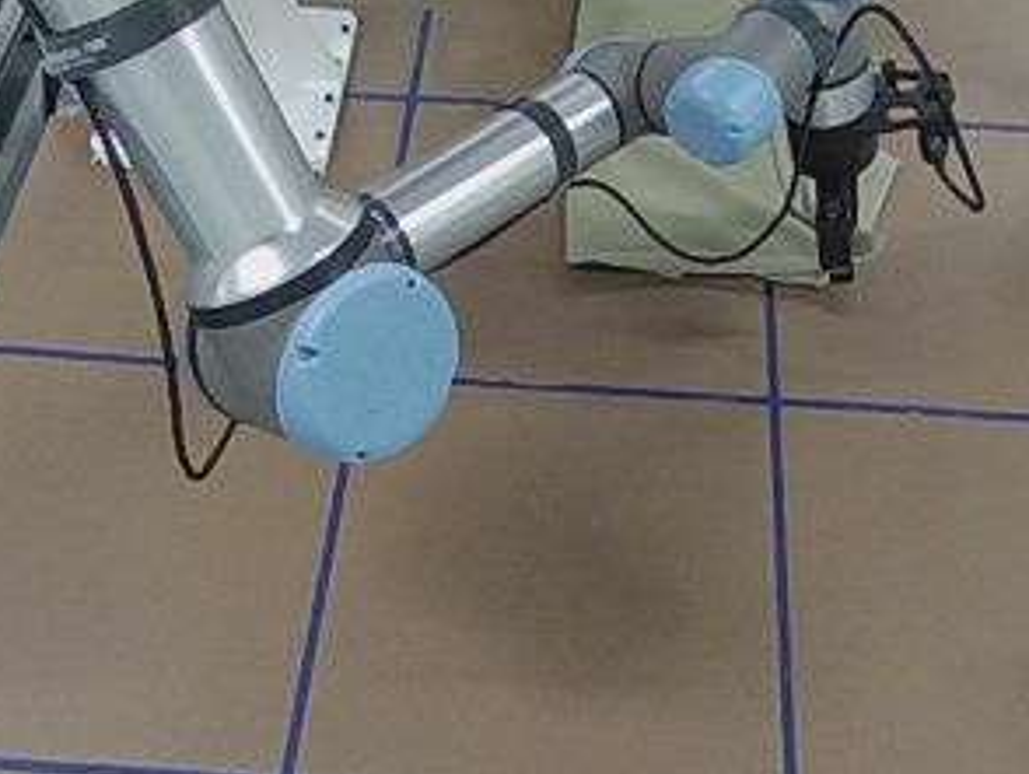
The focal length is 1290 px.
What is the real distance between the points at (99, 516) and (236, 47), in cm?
60.5
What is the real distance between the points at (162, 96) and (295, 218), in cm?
9.3
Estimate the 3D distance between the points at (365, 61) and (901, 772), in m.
0.982
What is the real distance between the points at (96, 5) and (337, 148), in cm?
79.8
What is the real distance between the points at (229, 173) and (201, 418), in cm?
57.2
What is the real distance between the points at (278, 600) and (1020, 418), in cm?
70.8
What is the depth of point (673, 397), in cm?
123.3
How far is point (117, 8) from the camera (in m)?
0.633
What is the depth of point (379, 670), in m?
1.075
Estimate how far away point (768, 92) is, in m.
0.926
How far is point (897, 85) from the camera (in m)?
1.037
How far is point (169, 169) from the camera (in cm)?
67.9
